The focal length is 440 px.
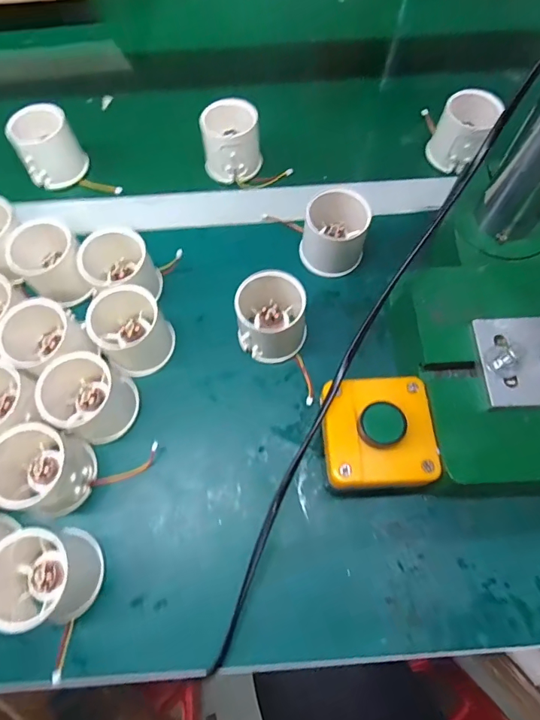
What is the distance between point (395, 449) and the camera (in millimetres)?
273

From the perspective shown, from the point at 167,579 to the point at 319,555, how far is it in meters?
0.107

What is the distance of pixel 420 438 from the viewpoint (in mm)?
275

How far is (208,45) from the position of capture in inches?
26.68

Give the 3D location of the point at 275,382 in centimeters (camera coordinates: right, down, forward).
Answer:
(0.5, 1.8, 35.0)

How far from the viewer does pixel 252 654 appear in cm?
28.0

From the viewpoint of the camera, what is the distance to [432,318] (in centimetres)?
30.5

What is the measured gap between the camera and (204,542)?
307 mm

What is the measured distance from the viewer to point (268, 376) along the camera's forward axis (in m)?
0.352

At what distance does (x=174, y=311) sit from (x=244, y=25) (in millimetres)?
559

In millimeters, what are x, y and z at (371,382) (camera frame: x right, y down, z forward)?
(68, 15, 293)

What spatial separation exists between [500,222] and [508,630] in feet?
0.917

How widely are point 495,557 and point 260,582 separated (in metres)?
0.162

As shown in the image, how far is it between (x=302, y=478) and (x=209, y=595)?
0.330 ft

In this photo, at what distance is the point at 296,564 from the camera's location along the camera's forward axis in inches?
11.94

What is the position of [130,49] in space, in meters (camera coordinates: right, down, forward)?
(-0.205, -0.456, 0.638)

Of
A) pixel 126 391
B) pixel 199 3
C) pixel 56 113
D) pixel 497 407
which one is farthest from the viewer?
pixel 199 3

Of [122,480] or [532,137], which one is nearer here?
[532,137]

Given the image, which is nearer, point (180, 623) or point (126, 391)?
point (180, 623)

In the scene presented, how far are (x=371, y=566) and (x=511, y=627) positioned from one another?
9.3 cm

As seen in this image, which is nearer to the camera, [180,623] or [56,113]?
[180,623]

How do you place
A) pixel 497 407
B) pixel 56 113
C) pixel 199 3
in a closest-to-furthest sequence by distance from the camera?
1. pixel 497 407
2. pixel 56 113
3. pixel 199 3

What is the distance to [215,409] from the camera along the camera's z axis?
0.343 meters
